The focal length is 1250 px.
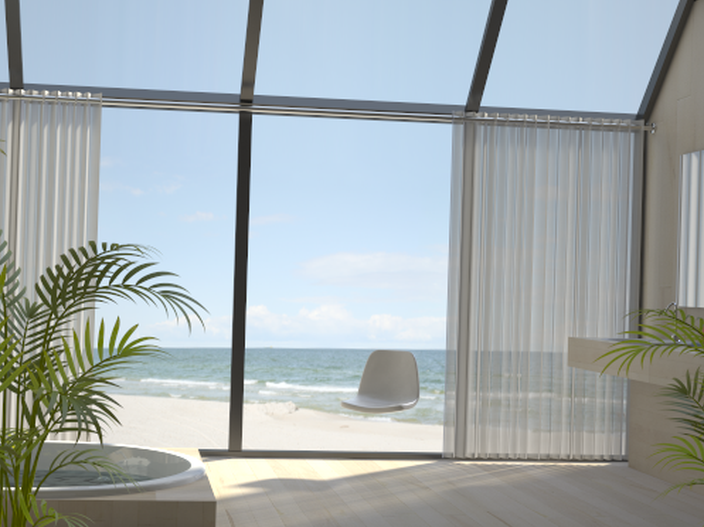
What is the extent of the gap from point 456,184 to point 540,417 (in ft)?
4.86

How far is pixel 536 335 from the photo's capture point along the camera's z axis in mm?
7623

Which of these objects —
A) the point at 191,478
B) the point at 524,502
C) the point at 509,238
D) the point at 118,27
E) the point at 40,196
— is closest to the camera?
the point at 191,478

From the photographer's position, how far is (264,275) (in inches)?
698

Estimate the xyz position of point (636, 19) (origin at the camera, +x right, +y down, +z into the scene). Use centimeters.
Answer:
(395, -339, 1762)

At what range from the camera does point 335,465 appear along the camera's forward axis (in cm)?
723

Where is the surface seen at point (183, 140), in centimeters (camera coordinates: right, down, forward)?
(-237, -172, 1757)

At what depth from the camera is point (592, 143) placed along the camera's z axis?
772 centimetres

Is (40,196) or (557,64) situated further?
(557,64)

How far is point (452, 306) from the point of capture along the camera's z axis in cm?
753

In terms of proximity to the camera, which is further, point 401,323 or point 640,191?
point 401,323

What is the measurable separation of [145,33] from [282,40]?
194cm

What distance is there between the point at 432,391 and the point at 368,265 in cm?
200

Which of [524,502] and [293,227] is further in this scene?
[293,227]

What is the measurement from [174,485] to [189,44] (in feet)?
42.1

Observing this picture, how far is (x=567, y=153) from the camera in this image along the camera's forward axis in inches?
301

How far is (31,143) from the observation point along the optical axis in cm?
711

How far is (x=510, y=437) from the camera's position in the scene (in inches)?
300

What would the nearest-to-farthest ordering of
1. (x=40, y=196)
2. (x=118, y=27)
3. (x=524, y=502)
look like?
(x=524, y=502), (x=40, y=196), (x=118, y=27)

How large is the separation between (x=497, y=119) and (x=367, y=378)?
174cm

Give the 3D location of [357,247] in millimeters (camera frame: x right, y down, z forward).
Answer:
(76, -231, 17826)

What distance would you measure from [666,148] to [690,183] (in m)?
0.46

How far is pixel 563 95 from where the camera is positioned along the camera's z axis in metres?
17.7
